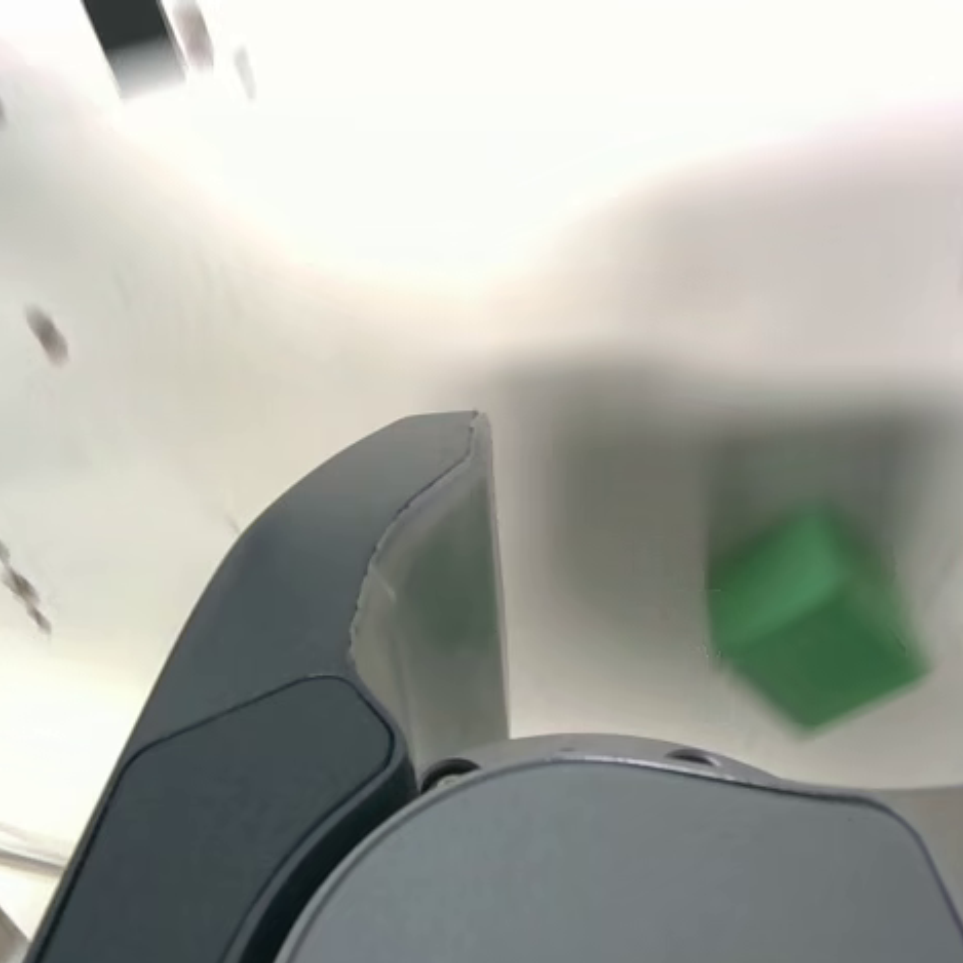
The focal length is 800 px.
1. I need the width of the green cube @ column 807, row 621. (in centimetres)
It measures about 5.1 centimetres.
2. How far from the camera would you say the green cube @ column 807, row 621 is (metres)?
Somewhere near 0.200 metres.
